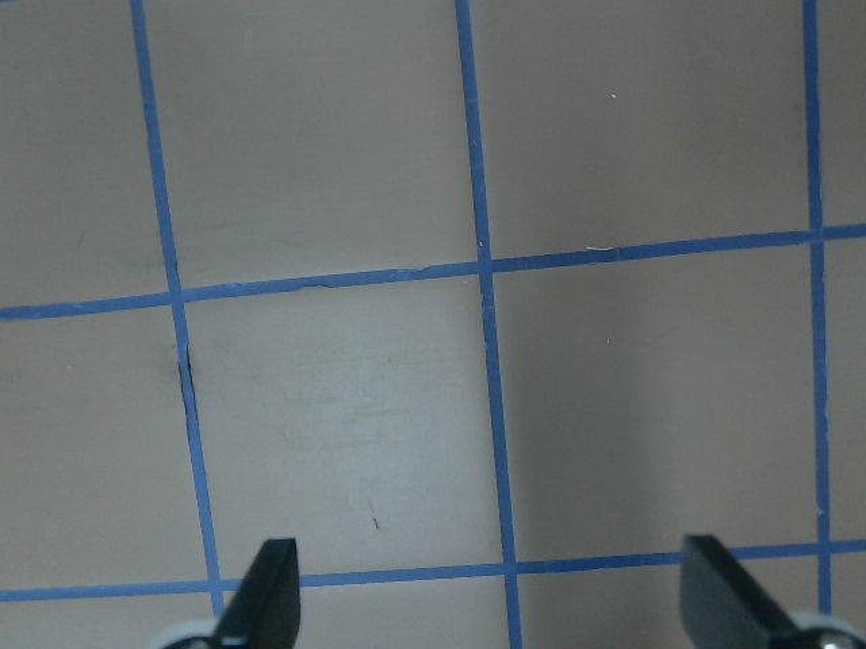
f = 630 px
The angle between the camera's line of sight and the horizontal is 83°.
